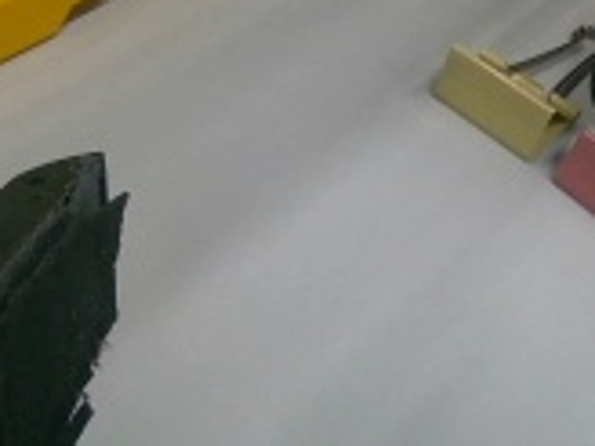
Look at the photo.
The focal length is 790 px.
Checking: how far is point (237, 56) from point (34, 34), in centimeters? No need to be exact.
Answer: Around 7 centimeters, point to point.
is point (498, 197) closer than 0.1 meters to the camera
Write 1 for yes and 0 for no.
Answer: 0
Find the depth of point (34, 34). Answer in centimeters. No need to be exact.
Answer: Estimated at 28 centimeters.
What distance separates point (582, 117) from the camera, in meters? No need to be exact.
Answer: Maybe 0.27 meters.
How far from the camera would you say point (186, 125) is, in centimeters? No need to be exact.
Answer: Roughly 26 centimeters.
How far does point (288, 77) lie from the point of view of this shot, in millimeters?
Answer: Close to 277 millimeters.
